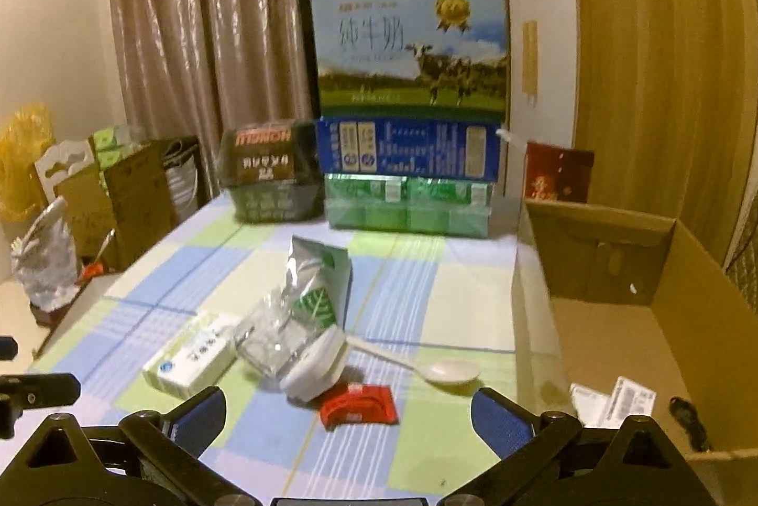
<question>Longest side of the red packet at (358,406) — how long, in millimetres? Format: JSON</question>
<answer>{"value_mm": 66}</answer>
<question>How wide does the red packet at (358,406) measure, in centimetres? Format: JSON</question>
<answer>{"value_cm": 3.5}</answer>
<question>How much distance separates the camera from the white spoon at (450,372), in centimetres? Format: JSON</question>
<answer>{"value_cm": 35.6}</answer>
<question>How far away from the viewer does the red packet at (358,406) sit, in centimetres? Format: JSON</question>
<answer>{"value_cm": 32.0}</answer>
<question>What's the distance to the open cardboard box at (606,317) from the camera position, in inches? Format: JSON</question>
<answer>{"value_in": 15.8}</answer>
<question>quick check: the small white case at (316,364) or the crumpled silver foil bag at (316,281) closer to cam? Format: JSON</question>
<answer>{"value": "small white case"}</answer>
